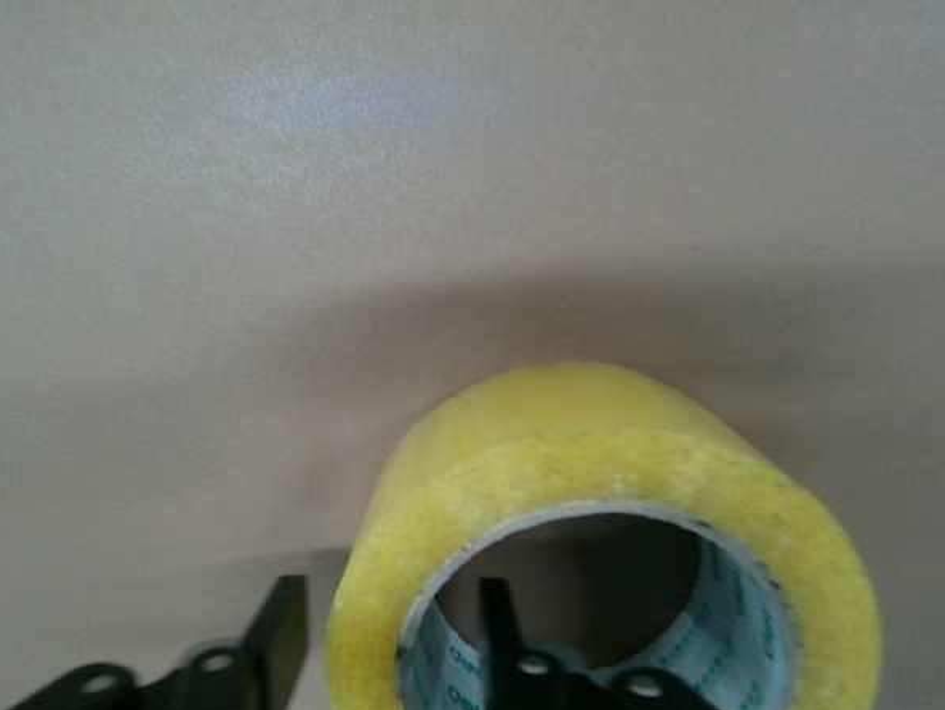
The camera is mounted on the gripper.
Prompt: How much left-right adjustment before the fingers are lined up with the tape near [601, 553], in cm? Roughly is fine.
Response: 6 right

